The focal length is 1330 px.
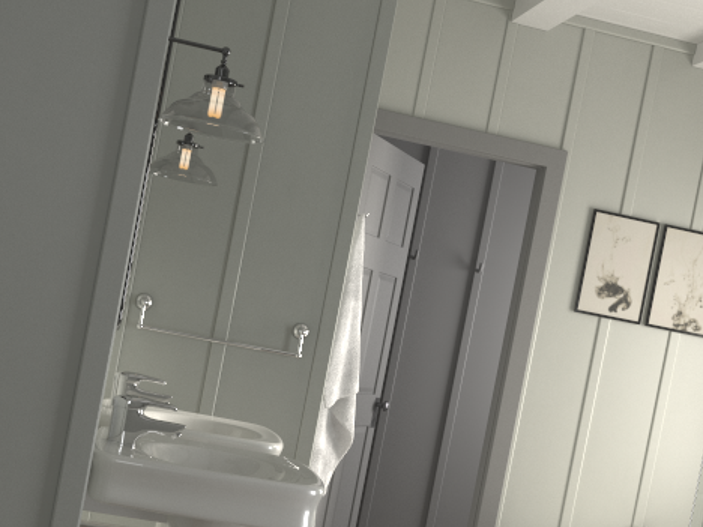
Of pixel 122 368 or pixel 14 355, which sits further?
pixel 122 368

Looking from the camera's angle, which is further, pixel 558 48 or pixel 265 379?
pixel 558 48

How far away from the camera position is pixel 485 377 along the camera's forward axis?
713 cm

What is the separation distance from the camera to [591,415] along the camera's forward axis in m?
5.85

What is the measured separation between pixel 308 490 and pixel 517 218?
4.35m

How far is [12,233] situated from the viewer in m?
2.73

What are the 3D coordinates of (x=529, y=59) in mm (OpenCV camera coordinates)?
(774, -881, 5828)

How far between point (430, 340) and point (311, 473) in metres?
3.86

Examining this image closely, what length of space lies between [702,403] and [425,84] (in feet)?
6.21

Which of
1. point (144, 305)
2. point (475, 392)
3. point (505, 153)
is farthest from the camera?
point (475, 392)

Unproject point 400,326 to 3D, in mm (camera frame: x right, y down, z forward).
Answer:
(260, 336, 7038)

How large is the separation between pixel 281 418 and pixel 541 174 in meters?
1.89

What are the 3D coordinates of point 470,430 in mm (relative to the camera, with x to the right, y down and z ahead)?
(645, 900, 7113)

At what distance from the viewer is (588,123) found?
19.3 feet

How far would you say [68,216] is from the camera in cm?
275

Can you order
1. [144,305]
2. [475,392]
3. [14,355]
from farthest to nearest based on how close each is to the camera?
[475,392] → [144,305] → [14,355]

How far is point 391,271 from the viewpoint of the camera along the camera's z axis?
629cm

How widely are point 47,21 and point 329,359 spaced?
2117mm

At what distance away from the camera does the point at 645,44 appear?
5921mm

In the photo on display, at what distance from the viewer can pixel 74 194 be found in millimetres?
2756

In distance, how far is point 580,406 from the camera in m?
5.86

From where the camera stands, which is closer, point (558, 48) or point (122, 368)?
point (122, 368)

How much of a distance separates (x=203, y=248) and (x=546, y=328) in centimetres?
189
